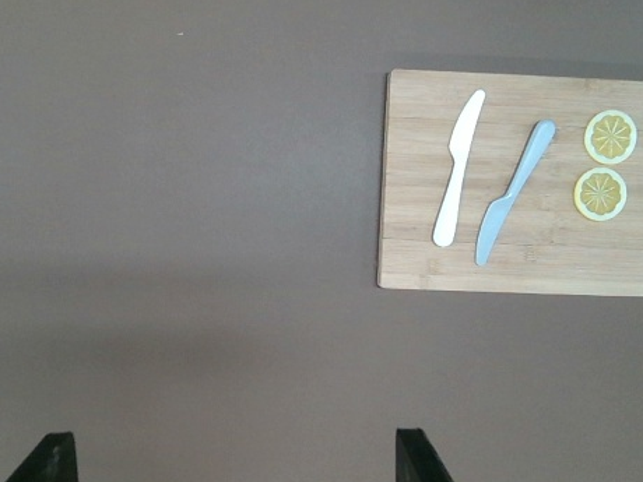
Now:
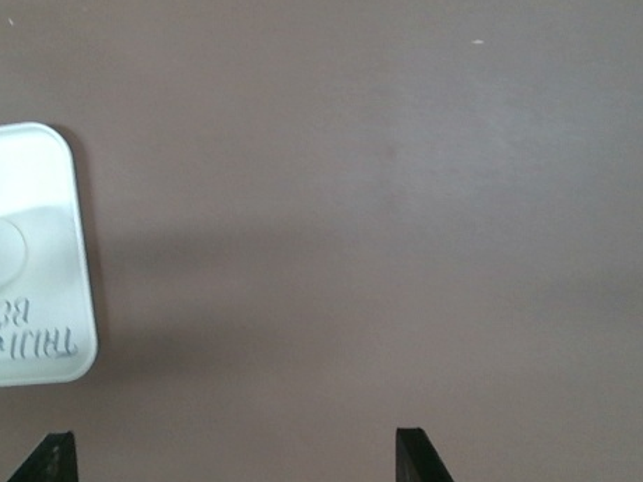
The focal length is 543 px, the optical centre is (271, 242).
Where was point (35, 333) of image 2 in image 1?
out of view
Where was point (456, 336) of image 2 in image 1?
[142, 245]
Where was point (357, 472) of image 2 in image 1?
[59, 341]
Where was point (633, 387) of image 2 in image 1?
[263, 298]
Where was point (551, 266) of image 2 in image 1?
[214, 202]
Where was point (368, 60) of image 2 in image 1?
[101, 34]
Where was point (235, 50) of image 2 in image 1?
[4, 10]
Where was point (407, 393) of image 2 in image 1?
[102, 284]
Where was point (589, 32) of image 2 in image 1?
[256, 40]
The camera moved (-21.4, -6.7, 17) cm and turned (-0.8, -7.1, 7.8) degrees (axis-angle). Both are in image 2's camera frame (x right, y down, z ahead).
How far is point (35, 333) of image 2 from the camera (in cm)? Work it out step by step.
Match in image 1: out of view, so can't triangulate
Estimated depth ≈ 46.7 cm
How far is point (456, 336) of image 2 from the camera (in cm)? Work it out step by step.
Match in image 1: (142, 245)
Lens distortion: small
With the camera's turn undone = (142, 245) rotated by (0.8, 7.1, -7.8) degrees = (212, 250)
Disparity in x = 212 - 456 = -244 px
Pixels from centre = 212 - 271 = -59 px
Depth = (focal length · move right - pixels from centre · move ahead) / disparity = (543 · (-21.4) - (-59) · 17) / (-244) = (-11620.2 - (-1003)) / (-244) = -10617.2 / (-244) = 43.5 cm
